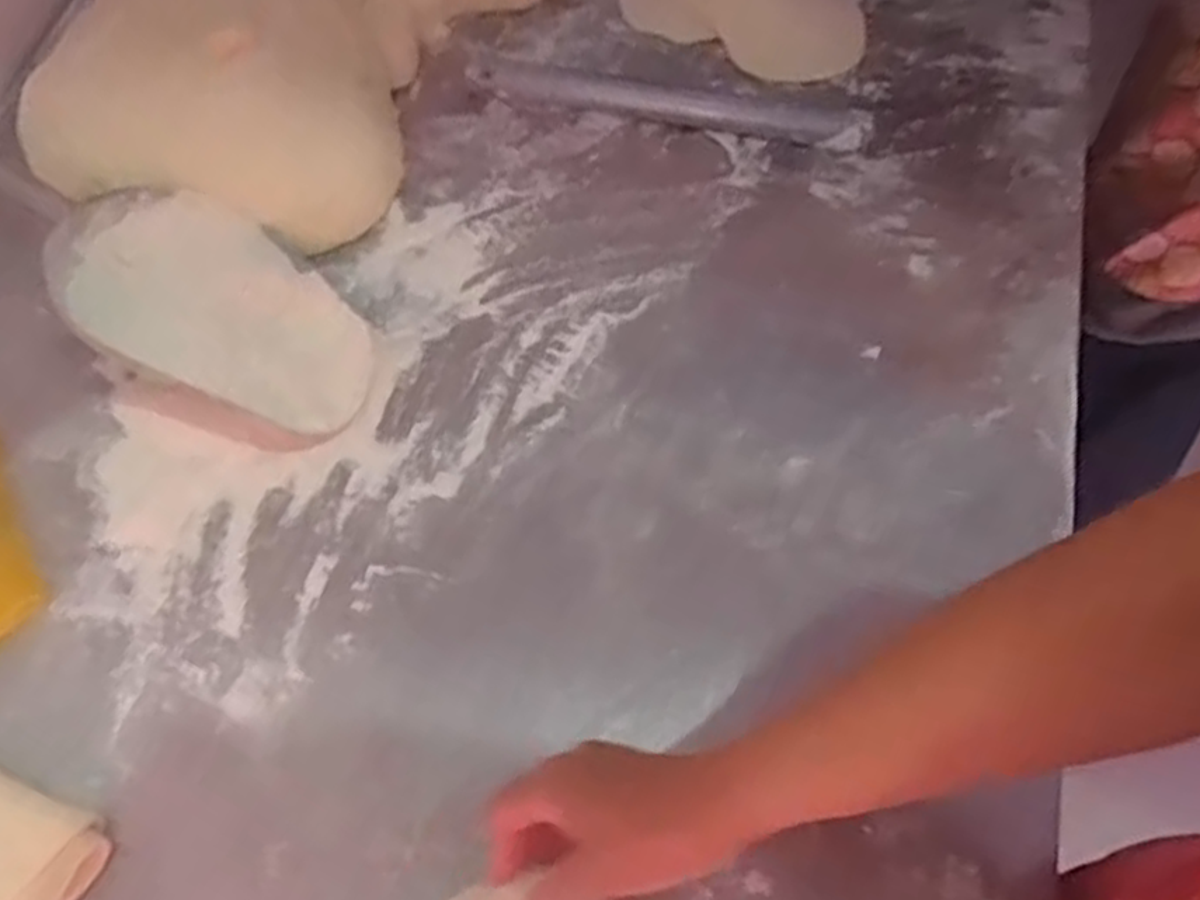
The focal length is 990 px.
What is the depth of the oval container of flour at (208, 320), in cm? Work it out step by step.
Edge pixels: (50, 231), (362, 406)
True span ~ 22.8 cm
Span in the image = sqrt((362 - 50)**2 + (406 - 231)**2) = 358 px
Depth = focal length * true span / span in the image = 990 * 22.8 / 358 = 63.1 cm
